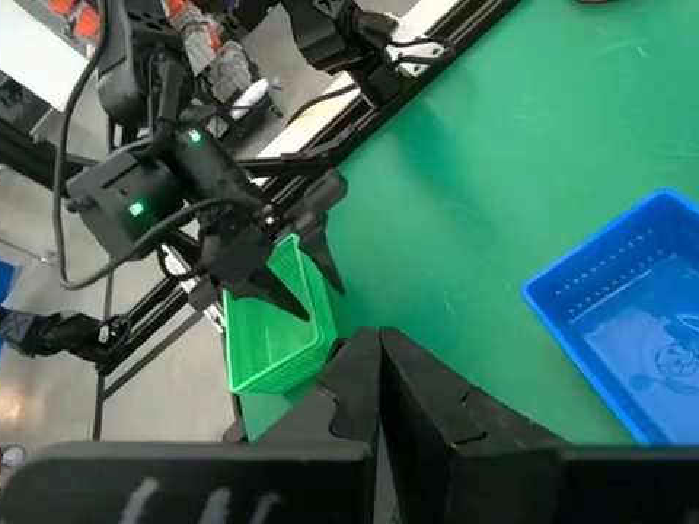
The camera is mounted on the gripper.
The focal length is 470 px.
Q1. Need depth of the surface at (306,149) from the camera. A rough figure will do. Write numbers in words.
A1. Six hundred seventy-six millimetres.

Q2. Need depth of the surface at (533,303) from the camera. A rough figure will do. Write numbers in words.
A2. Three hundred seventeen millimetres.

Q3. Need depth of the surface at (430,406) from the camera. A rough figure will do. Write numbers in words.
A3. Sixty-eight millimetres.

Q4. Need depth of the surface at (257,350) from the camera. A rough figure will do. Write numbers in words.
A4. Five hundred ten millimetres.

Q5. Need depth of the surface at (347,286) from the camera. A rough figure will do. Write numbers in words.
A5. Five hundred twenty-two millimetres.

